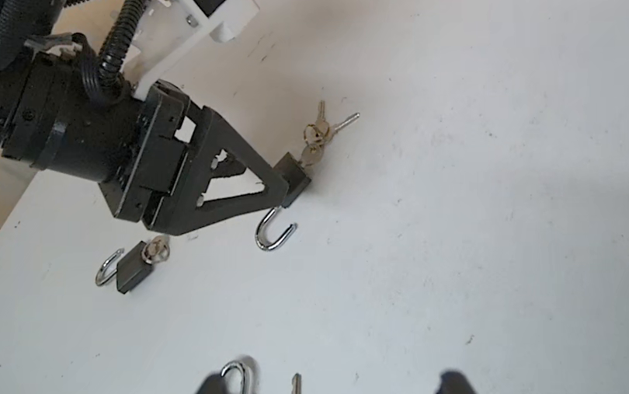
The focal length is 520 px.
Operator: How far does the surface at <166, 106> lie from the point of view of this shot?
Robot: 27.1 centimeters
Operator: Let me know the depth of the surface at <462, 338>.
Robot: 28.0 centimeters
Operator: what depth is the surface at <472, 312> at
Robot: 28.3 centimeters
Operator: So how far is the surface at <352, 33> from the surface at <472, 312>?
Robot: 24.8 centimeters
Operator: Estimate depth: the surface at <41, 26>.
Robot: 24.5 centimeters
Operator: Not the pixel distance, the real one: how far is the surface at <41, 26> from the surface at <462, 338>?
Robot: 25.3 centimeters
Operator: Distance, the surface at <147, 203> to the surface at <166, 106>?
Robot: 5.3 centimeters
